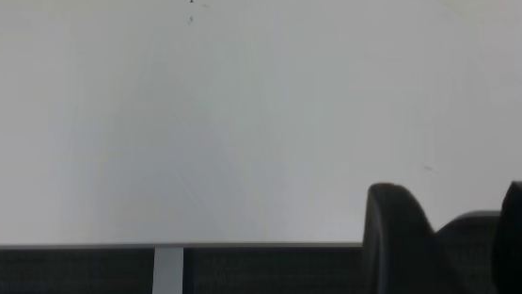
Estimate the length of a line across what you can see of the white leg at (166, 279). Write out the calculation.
True size ≈ 6.0 cm
Edges: (153, 279), (181, 280)
Apparent size = √((181 − 153)² + (280 − 279)²) = 28 px
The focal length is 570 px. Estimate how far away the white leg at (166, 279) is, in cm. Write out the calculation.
Distance from the camera = focal length × true size / apparent size = 570 × 6.0 / 28 = 122.1 cm
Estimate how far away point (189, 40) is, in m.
0.553
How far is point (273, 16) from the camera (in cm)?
56.5
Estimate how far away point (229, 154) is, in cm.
50.3
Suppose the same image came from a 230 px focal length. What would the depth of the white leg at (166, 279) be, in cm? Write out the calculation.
Distance from the camera = focal length × true size / apparent size = 230 × 6.0 / 28 = 49.3 cm
